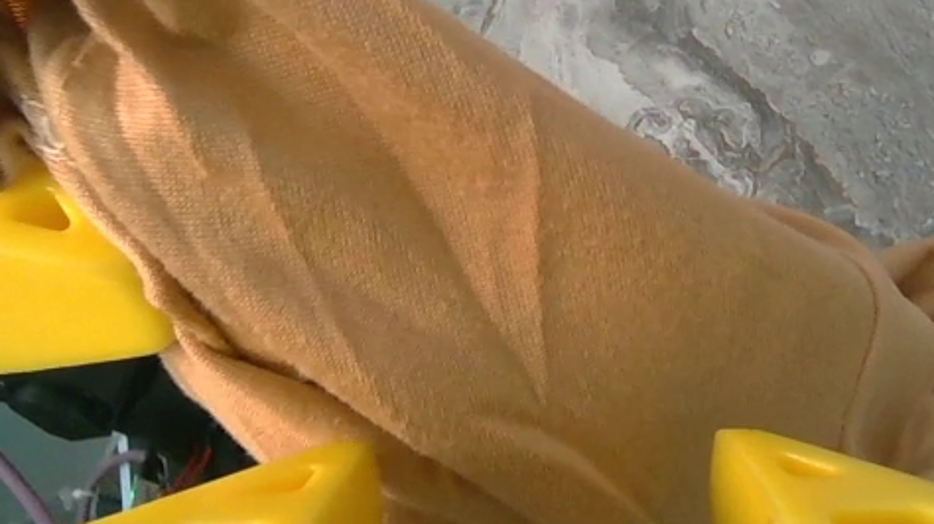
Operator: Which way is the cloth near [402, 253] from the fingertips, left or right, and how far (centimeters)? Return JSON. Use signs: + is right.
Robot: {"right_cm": -1.6}
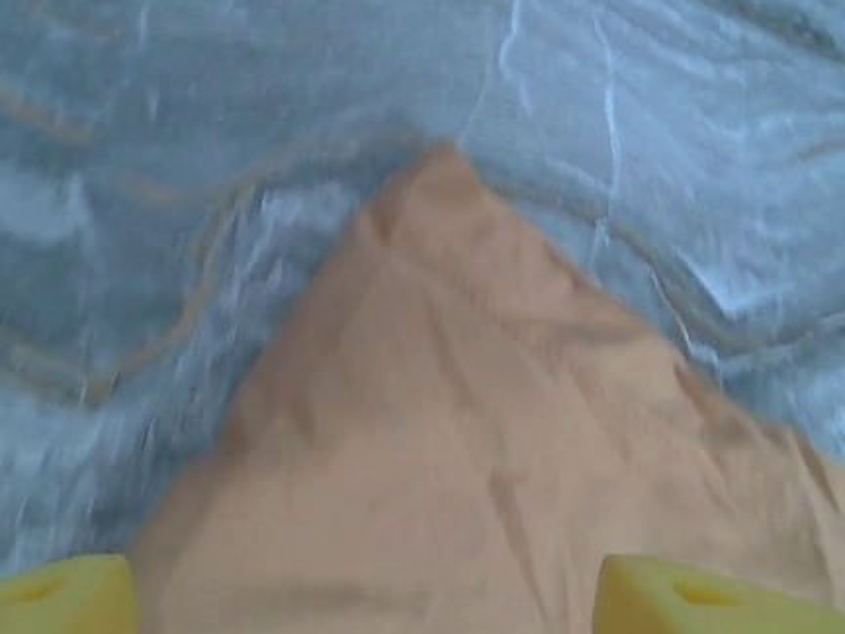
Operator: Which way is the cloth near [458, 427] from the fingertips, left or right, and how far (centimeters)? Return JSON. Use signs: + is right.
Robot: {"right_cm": 2.0}
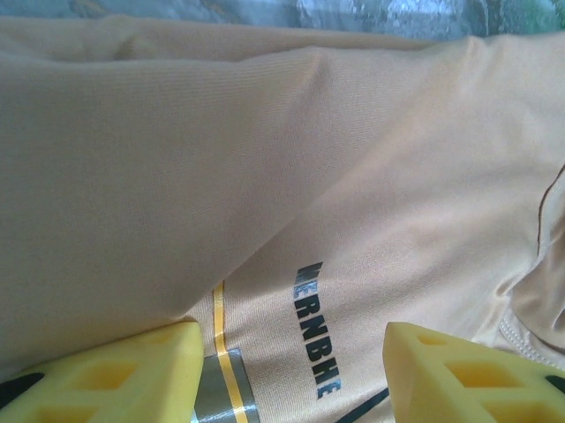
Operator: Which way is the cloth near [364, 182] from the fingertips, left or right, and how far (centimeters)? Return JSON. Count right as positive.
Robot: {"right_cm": 2.3}
